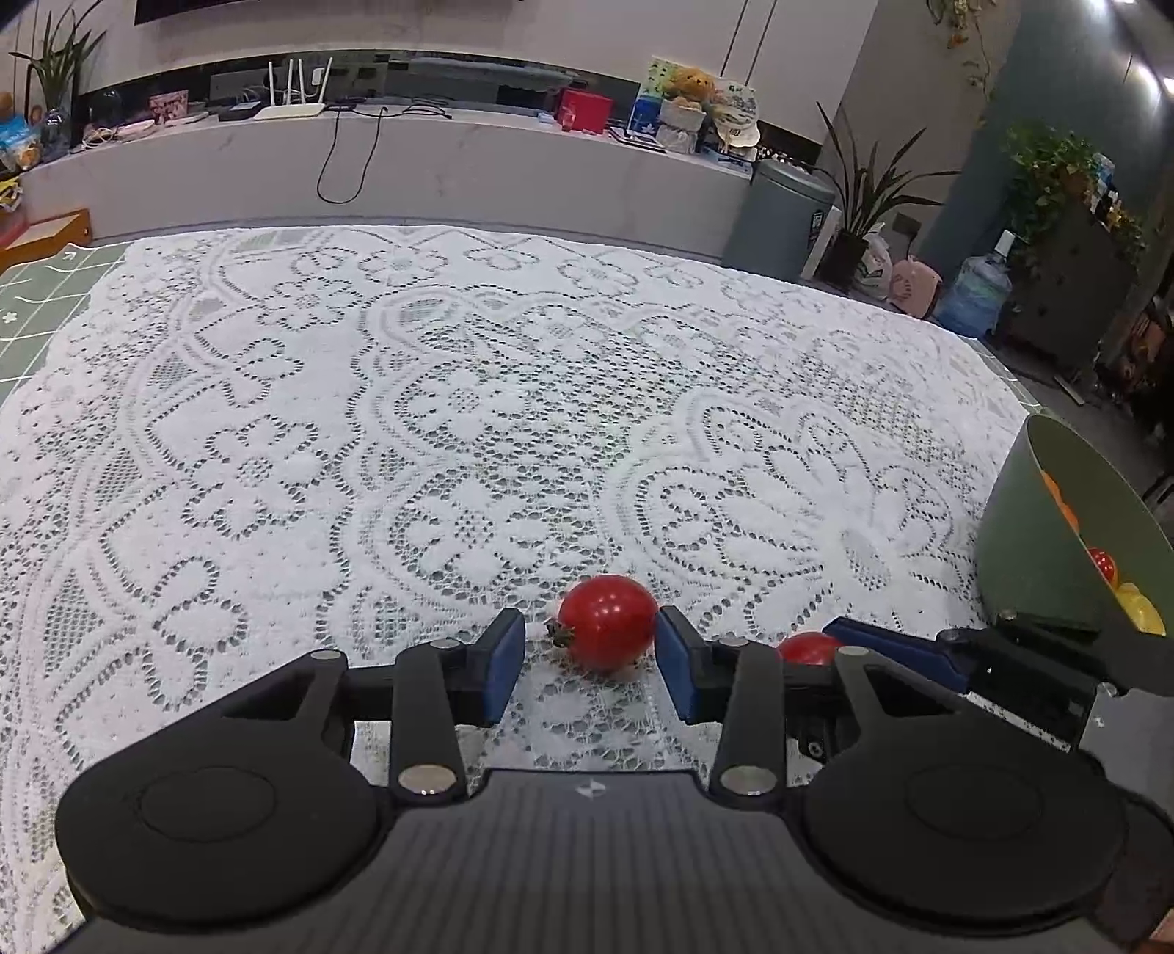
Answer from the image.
**Question:** Considering only width, is the small red tomato near x=605, y=621 narrow enough to pass between fingers opened to 5 cm? Yes or no?
**Answer:** Yes.

**Question:** Along the horizontal axis of the image, is the green bowl near x=1037, y=568 left or right of the small red tomato near x=605, y=621?
**Answer:** Right.

